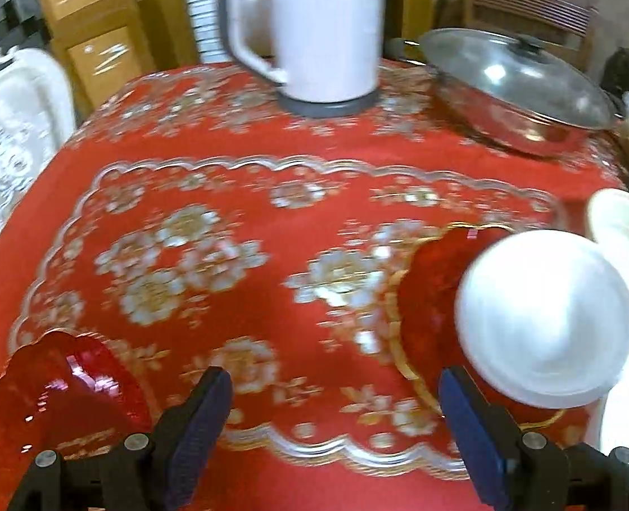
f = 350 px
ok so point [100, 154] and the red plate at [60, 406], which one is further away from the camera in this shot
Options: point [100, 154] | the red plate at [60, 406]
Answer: point [100, 154]
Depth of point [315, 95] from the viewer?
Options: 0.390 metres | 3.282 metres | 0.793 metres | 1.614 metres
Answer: 0.390 metres
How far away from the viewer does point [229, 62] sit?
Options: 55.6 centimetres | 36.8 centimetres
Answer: 55.6 centimetres
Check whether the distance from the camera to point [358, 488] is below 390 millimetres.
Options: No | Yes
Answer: Yes
